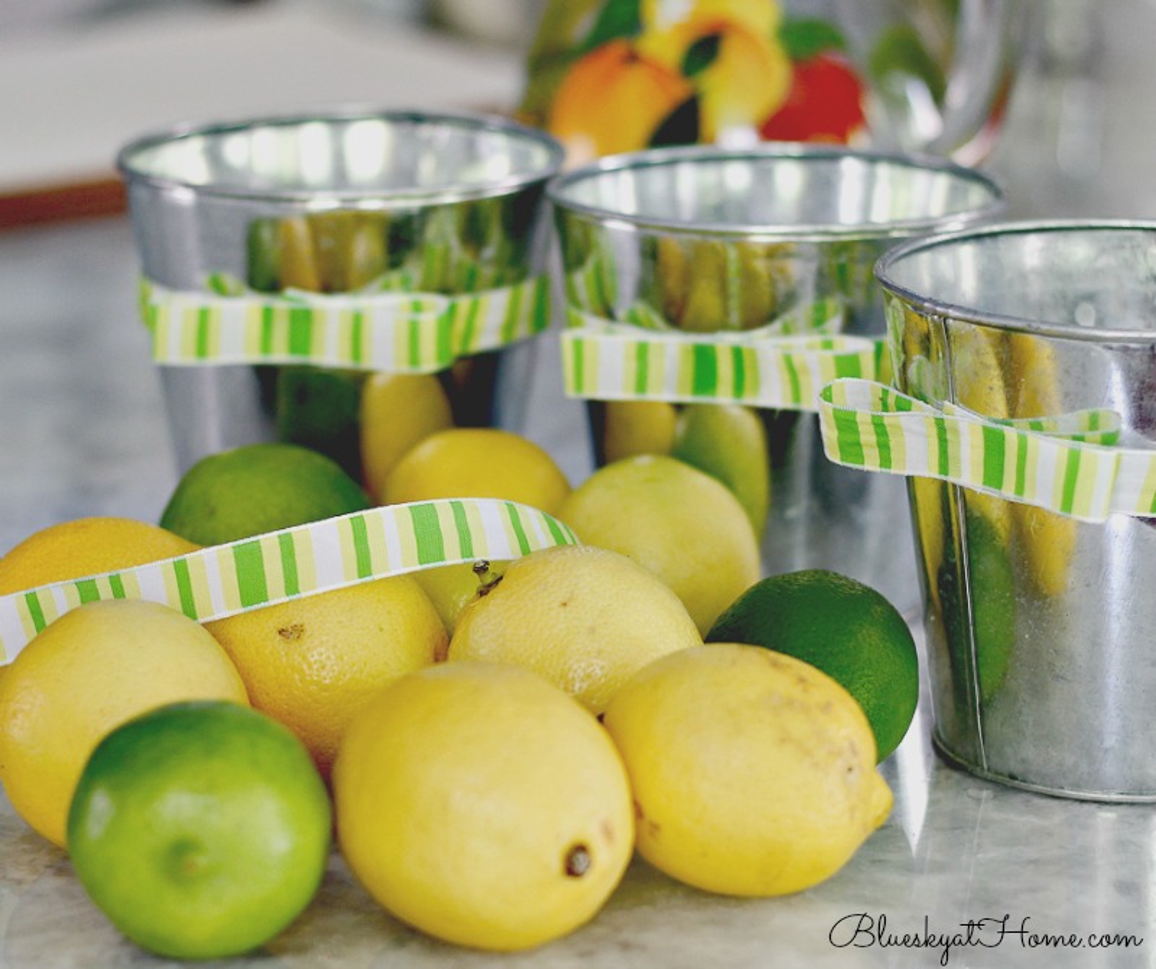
distance from camera to the green striped ribbon at pixel (340, 324), in millimeters? Answer: 717 millimeters
what depth is the yellow lemon at pixel (481, 807) at
Answer in millimeters. Answer: 522 millimeters
Depth reading at the green lime at pixel (835, 641), in millimeters? Answer: 590 millimeters
Would the spot at (546, 820) be farther from the viewpoint than the spot at (83, 365)? True or false? Answer: False
How far away from the viewer does the galvanized metal bucket at pixel (747, 295) sit, in millimeters? Answer: 667 millimeters
Straight-line distance, the galvanized metal bucket at pixel (747, 295) to the green lime at pixel (835, 641), in millimeters? Answer: 119 millimeters
What's the distance from my viewpoint to the spot at (278, 777), in millimeters? Answer: 530 millimeters
